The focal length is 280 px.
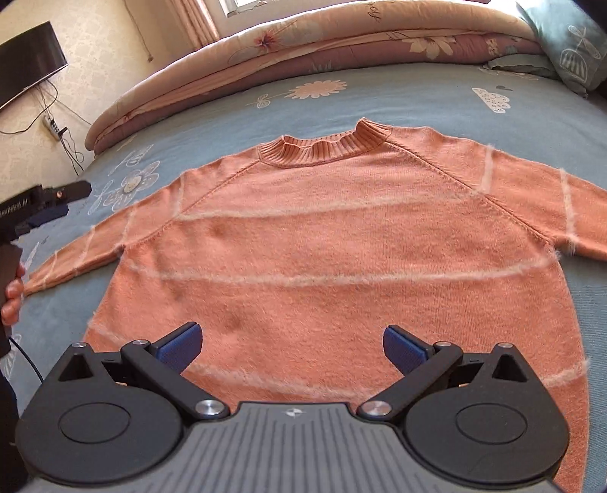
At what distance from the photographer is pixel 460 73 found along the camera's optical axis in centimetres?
48.9

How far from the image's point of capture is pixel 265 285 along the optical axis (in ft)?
0.787

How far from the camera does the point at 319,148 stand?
0.355 metres

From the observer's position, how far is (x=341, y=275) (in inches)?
8.73

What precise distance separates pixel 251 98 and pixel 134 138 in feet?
1.794

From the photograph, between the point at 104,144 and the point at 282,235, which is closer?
the point at 282,235

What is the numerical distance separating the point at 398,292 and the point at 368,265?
0.035 m

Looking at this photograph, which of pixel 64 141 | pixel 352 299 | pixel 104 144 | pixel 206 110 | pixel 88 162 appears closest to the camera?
pixel 352 299

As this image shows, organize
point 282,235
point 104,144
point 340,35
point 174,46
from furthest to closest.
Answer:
point 174,46
point 104,144
point 340,35
point 282,235

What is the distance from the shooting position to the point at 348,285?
0.704ft

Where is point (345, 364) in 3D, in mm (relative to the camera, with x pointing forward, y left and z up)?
(175, -34, -68)

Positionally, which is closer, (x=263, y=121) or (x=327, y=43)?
(x=263, y=121)

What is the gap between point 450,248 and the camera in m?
0.203

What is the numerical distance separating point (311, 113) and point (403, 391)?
517 mm

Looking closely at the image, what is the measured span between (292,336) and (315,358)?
0.083 ft

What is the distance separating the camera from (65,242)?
48.8cm

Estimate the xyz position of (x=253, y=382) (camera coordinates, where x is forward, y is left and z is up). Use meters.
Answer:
(0.184, 0.028, -0.085)

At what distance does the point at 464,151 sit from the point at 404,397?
31.9 centimetres

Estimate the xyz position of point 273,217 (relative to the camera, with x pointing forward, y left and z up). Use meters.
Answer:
(0.298, 0.022, 0.046)

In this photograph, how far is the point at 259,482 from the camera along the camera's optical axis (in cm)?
3.6

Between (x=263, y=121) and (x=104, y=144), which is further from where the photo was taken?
(x=104, y=144)

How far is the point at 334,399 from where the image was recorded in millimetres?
161

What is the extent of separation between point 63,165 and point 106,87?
0.718 meters
